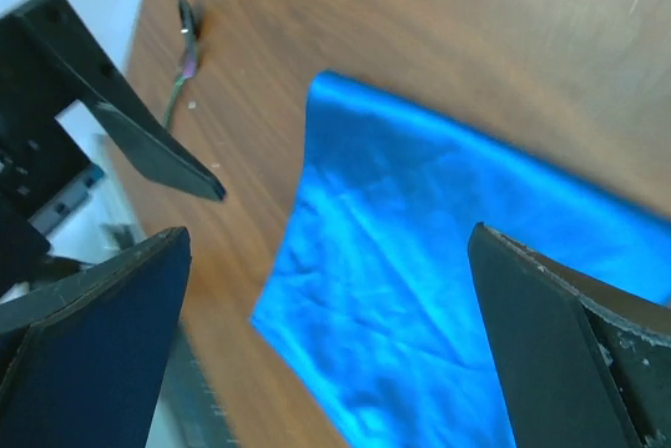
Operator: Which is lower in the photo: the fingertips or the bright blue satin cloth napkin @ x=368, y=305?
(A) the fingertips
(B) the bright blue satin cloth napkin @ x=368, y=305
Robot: (B)
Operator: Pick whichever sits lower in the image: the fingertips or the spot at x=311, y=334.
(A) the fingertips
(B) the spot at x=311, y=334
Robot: (B)
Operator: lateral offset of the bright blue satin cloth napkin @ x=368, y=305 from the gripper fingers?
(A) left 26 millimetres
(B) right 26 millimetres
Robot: (B)
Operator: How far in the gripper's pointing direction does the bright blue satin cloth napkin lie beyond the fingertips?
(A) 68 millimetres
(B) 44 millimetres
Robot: (A)
